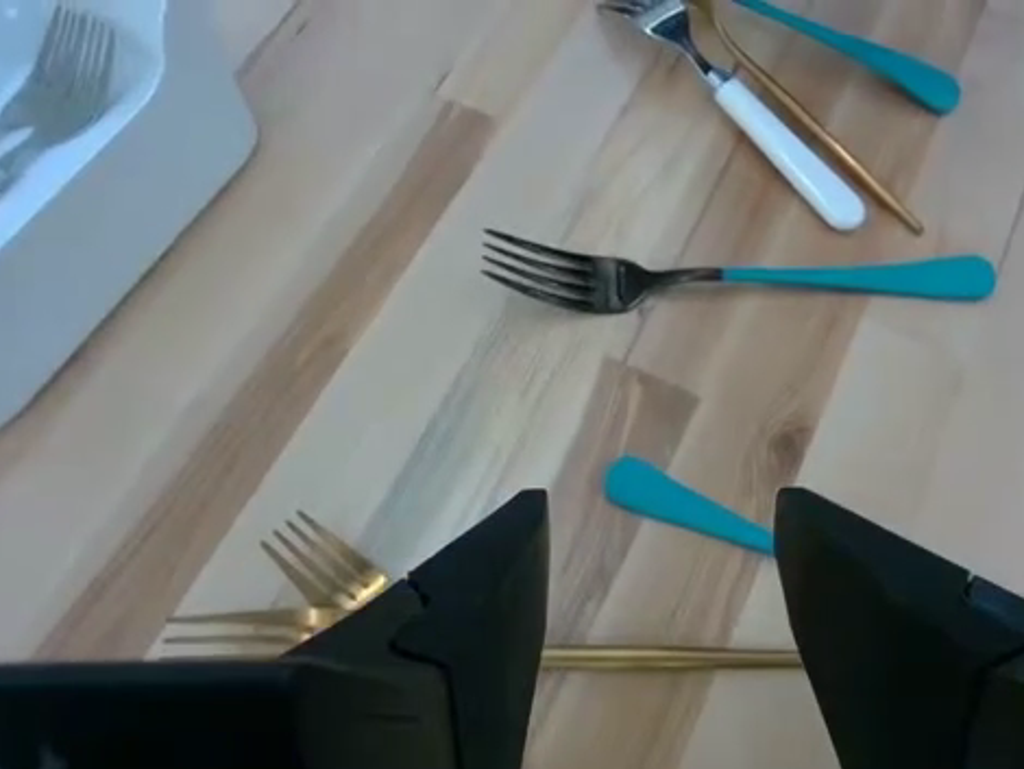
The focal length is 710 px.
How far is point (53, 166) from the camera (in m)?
0.30
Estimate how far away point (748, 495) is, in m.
0.25
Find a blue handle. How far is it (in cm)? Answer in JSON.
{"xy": [648, 493], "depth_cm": 25.3}
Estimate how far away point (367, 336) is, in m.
0.28
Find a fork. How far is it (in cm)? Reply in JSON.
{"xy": [576, 282], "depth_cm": 28.4}
